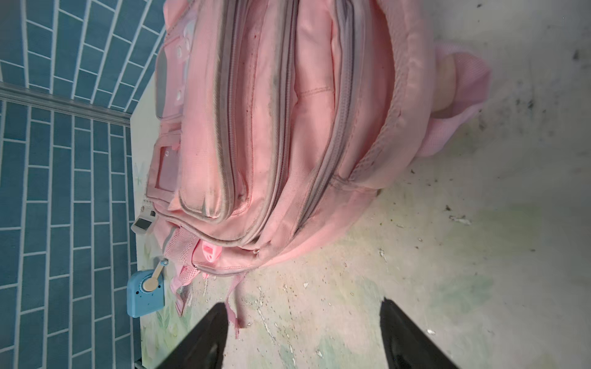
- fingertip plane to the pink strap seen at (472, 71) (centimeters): 10
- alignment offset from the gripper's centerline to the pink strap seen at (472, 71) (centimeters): right 12 / up 9
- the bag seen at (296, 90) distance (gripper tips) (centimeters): 13
